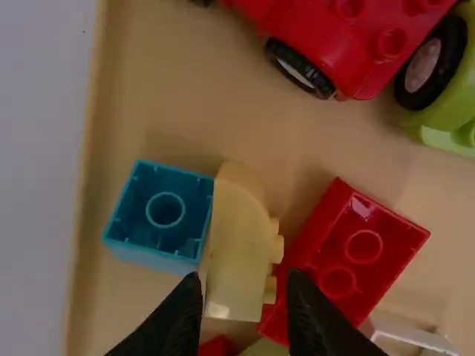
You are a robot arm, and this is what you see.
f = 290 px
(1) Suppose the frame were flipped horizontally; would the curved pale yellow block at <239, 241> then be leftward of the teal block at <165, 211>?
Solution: Yes.
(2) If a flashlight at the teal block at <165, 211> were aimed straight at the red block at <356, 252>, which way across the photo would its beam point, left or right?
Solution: Right.
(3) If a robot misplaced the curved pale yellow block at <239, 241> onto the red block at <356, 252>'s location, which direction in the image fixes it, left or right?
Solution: Left.
